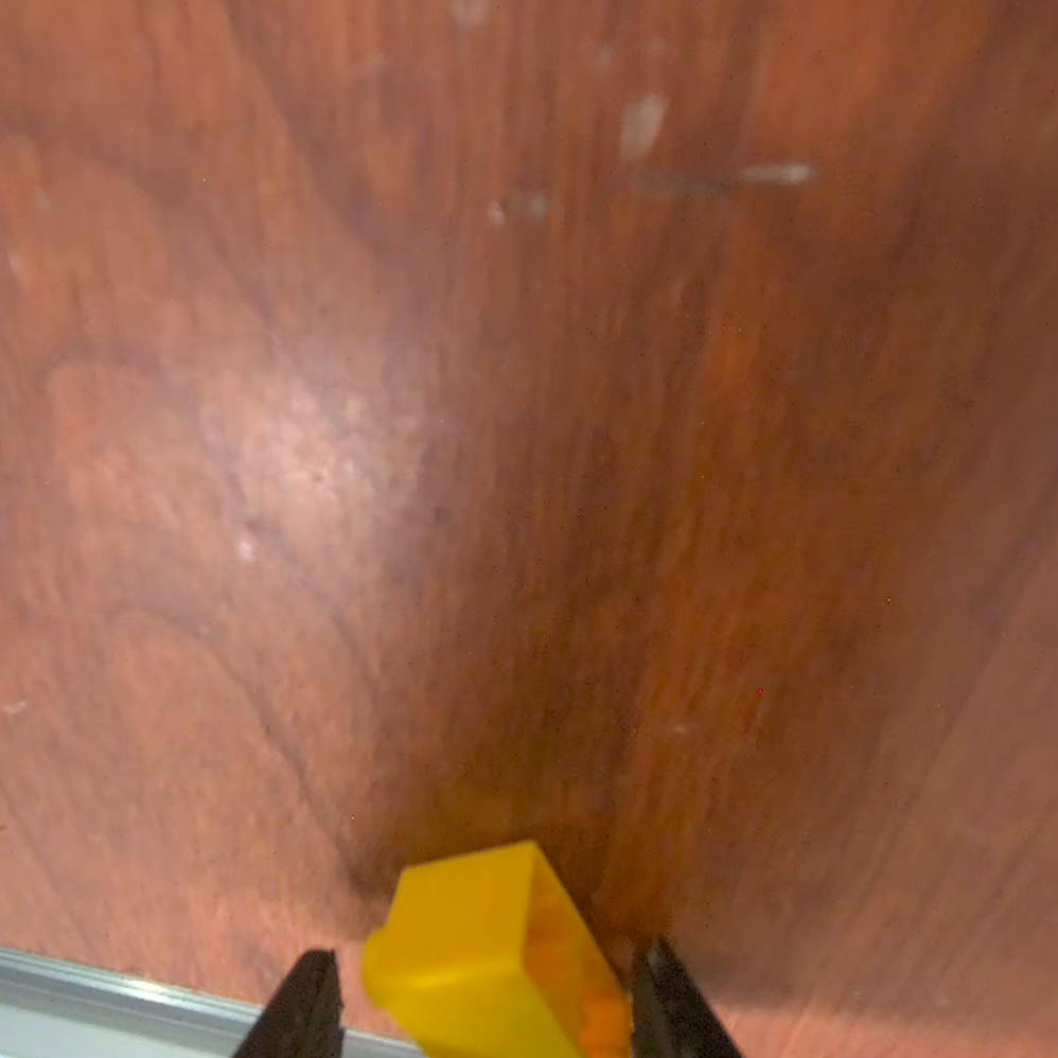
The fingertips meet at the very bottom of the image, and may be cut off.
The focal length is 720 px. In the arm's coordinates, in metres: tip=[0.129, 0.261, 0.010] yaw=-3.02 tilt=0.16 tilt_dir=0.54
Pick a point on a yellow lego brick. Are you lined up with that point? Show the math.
Yellow lego brick: pixel (490, 1010)
Spot straight below the gripper: (495, 994)
Gap right in the image ~ 0.001 m
Gap up in the image ~ 0.014 m (measured in the arm's xy plane; from this camera angle, the point appears below the landing spot)
Image right, in the arm's axes = (cos(yaw), sin(yaw)) = (cos(-3.02), sin(-3.02)) = (-0.993, -0.121)
Image up, in the arm's axes = (-sin(yaw), cos(yaw)) = (0.121, -0.993)
Move = gap right * image right + gap up * image up = 0.001 * (-0.993, -0.121) + 0.014 * (0.121, -0.993) = (0.001, -0.014) m
Goal = tip + move = (0.129, 0.261) + (0.001, -0.014) = (0.130, 0.247) m
Length of the move = sqrt(0.001**2 + (-0.014)**2) = 0.014 m
Lined up (within 0.02 m)? 0.014 < 0.02, so yes
